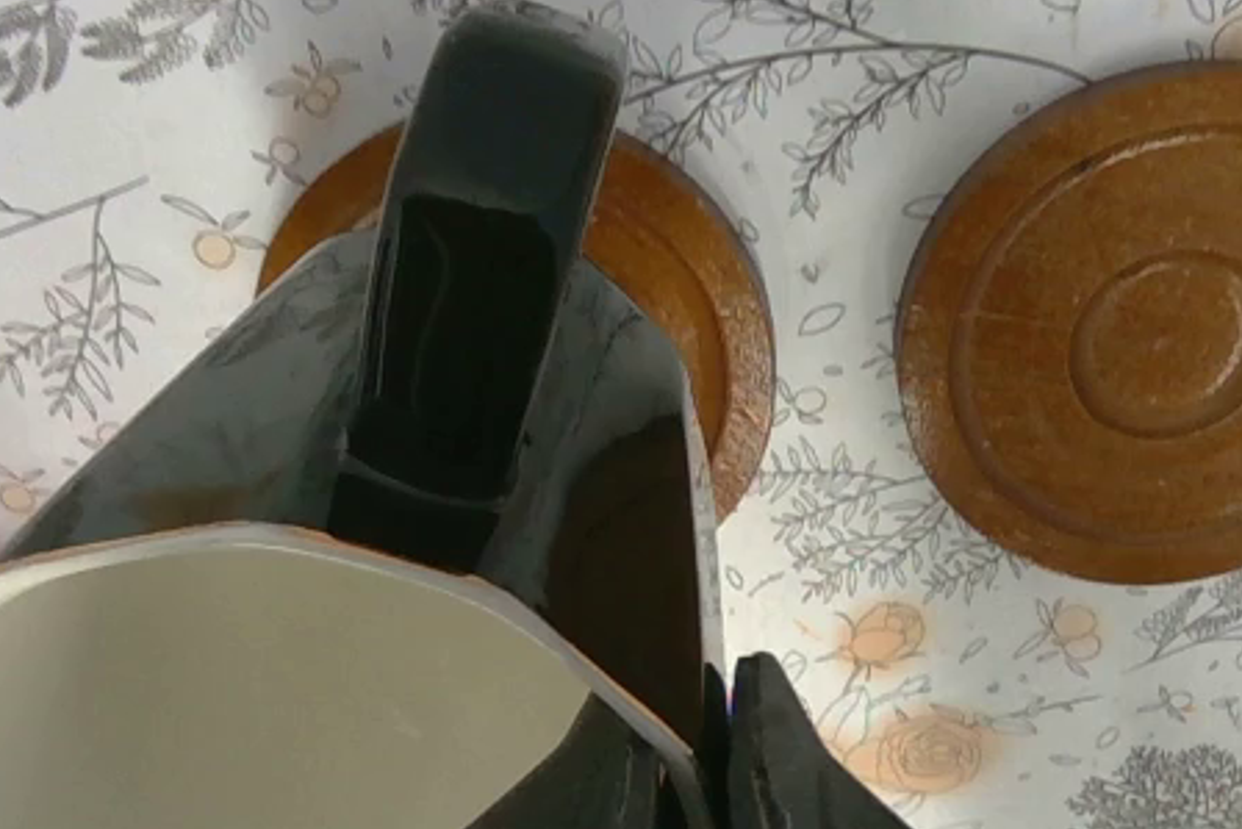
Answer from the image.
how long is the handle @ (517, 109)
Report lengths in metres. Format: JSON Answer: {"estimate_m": 0.048}
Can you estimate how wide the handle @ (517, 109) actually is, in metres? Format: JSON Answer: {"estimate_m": 0.015}
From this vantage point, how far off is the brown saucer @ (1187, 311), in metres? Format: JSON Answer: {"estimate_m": 0.237}
